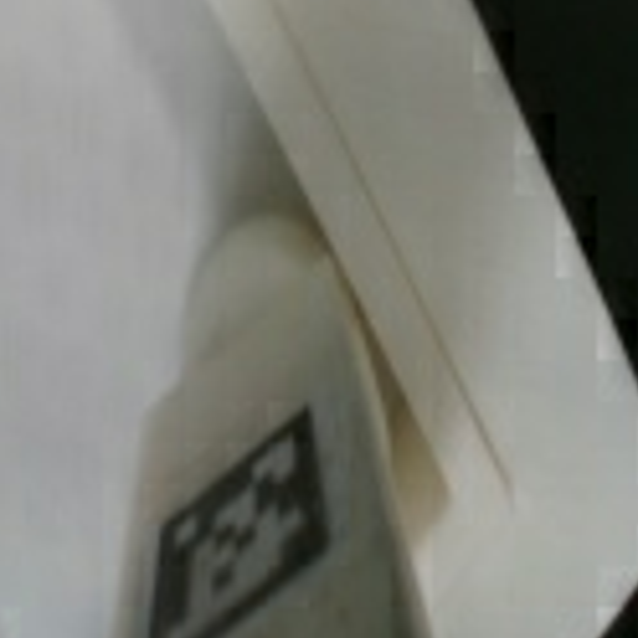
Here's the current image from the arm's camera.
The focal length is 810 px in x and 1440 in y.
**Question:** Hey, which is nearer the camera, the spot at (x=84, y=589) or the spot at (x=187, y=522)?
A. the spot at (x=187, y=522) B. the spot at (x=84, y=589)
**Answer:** A.

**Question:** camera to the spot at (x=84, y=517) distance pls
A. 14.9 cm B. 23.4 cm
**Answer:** A.

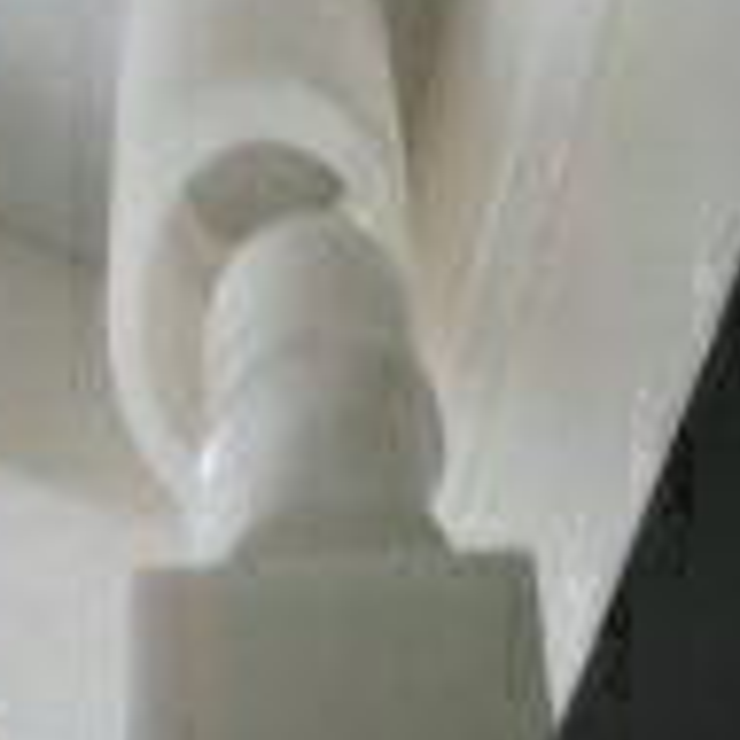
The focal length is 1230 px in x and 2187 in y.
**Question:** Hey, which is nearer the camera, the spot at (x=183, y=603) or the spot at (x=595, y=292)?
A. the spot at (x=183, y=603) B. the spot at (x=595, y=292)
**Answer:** A.

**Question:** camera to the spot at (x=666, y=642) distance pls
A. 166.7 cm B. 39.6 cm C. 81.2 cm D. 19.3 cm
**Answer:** D.

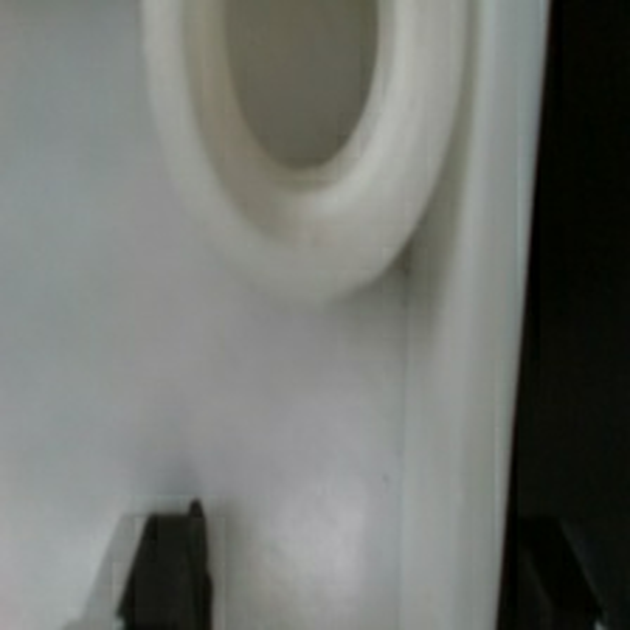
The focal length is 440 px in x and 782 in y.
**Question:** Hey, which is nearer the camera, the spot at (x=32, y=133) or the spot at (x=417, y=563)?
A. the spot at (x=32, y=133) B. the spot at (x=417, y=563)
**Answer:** A.

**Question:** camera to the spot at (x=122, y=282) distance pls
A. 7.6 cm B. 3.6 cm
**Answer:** A.

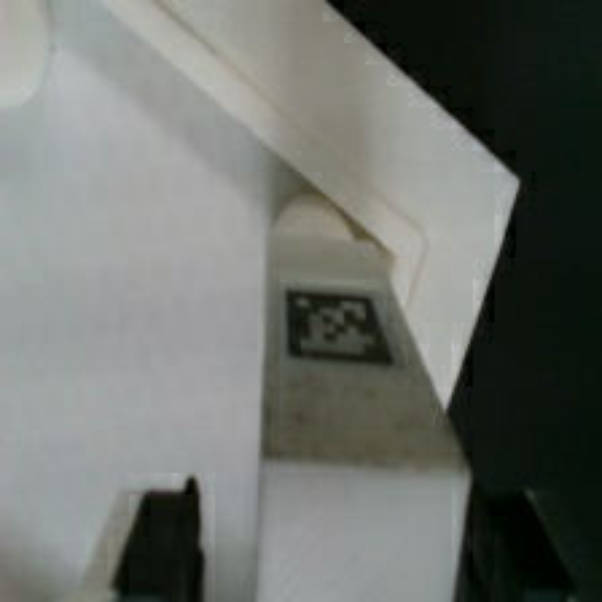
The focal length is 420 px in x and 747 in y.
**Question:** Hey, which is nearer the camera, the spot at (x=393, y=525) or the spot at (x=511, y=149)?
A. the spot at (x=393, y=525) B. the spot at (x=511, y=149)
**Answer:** A.

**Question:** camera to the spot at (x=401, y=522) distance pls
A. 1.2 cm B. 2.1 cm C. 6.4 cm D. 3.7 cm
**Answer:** C.

